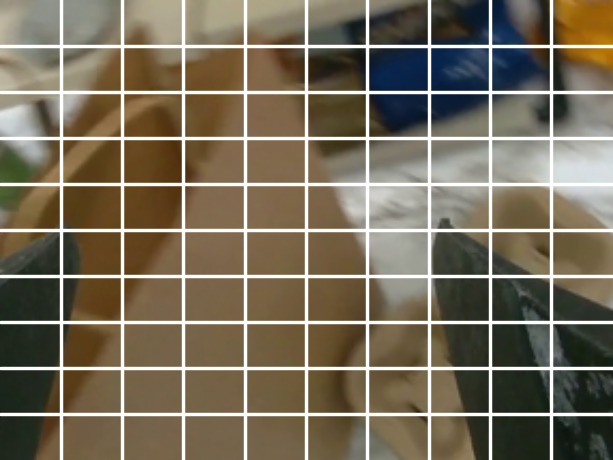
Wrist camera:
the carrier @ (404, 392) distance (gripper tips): 36.1 centimeters
